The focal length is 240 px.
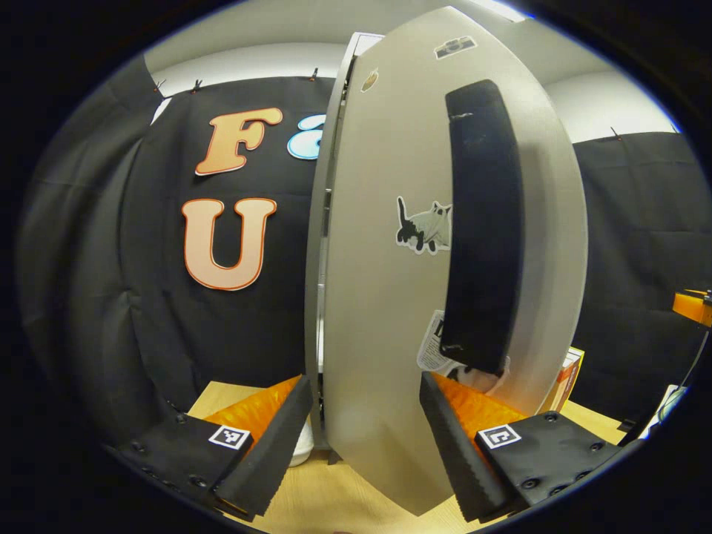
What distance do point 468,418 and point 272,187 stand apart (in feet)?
2.521

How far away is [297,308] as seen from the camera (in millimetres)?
733

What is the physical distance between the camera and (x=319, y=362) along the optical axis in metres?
0.304

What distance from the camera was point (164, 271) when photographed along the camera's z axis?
0.629 metres

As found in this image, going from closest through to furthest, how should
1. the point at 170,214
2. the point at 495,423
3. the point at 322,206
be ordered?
the point at 495,423, the point at 322,206, the point at 170,214

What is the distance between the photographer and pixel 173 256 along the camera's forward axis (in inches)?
24.91

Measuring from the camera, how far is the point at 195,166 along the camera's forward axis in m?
0.618

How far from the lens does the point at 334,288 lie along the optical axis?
0.906 feet

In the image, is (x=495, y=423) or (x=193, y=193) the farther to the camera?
(x=193, y=193)

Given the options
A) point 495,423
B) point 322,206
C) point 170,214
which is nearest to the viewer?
point 495,423

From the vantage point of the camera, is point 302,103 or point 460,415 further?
point 302,103

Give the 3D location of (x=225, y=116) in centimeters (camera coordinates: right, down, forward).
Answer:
(-50.2, -65.0, 62.3)

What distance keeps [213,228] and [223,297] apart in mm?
250

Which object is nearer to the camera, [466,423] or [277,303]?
[466,423]

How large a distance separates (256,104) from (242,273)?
73.1 centimetres

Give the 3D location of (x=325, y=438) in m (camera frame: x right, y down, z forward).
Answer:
(-0.062, 0.359, 0.328)

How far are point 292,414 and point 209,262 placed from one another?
27.98 inches

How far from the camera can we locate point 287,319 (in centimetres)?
73.1

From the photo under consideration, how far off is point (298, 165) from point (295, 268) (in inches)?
14.93

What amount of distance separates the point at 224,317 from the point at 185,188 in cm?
52.0

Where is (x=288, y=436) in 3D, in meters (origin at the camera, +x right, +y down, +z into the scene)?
(-0.034, 0.092, 0.084)

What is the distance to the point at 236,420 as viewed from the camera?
0.250 ft

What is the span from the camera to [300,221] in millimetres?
706
